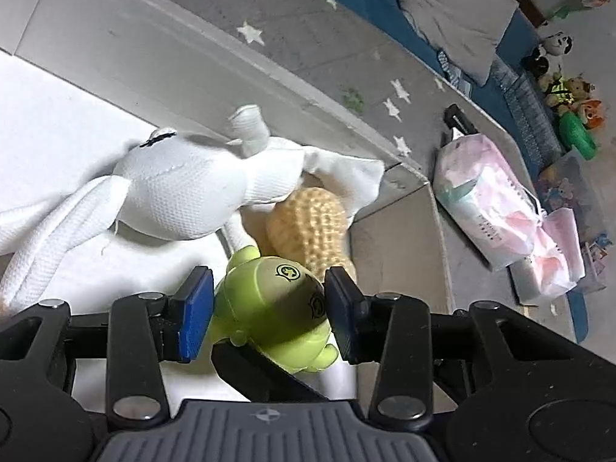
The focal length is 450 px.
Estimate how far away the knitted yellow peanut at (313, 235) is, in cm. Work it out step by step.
True size ≈ 3.9 cm
Endpoints: (271, 242), (346, 230)
Size in the image = sqrt((346 - 271)^2 + (242 - 230)^2) = 76 px
Depth = focal length * true size / size in the image = 450 * 3.9 / 76 = 23.1 cm
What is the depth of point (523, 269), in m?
0.443
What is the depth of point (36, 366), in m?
0.065
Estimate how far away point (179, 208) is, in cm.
17.9
